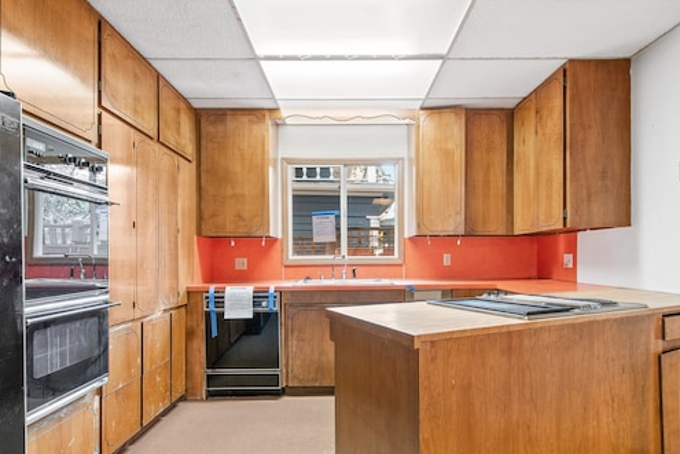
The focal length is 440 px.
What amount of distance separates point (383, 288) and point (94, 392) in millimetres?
2057

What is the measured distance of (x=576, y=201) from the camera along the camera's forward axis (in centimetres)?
282

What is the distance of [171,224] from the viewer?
316cm

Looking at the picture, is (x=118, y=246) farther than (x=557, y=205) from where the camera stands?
No

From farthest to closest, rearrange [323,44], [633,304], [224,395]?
[224,395] > [323,44] > [633,304]

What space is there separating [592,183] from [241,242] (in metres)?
2.91

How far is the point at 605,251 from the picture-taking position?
3106 millimetres

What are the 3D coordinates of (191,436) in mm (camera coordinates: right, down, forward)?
(-922, 1303, 2714)

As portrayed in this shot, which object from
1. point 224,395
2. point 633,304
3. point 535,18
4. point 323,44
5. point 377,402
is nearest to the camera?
point 377,402

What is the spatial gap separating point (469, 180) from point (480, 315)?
8.15 feet

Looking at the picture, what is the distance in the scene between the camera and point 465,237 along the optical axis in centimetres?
414

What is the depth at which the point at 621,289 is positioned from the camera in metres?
2.72

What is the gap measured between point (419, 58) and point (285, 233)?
80.2 inches

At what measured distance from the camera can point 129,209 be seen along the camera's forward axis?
8.25ft

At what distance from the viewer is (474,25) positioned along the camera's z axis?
2.39m

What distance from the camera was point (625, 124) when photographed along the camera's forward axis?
2.81m

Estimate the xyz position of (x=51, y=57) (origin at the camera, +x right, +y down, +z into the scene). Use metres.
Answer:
(-1.23, -0.72, 1.89)

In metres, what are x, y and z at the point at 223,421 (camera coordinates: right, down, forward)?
(-0.79, 1.32, 2.96)

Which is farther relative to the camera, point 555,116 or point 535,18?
point 555,116

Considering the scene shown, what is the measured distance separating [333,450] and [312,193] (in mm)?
2416

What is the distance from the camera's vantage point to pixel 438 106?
149 inches

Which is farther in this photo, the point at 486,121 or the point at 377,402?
the point at 486,121

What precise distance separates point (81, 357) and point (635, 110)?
3.38 meters
